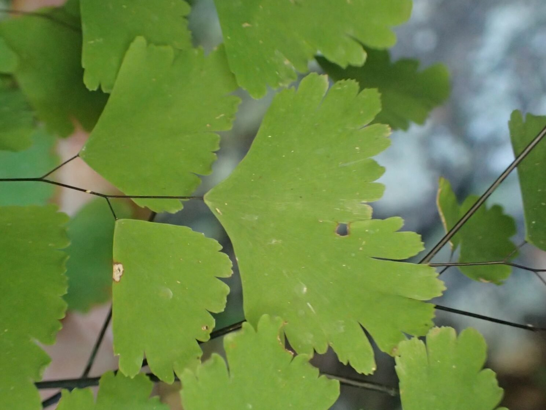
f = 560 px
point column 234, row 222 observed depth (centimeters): 4.4
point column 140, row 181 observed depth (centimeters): 4.4
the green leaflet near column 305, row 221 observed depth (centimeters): 4.3
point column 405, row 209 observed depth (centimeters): 5.0
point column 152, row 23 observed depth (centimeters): 4.3
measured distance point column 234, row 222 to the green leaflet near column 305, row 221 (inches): 0.2
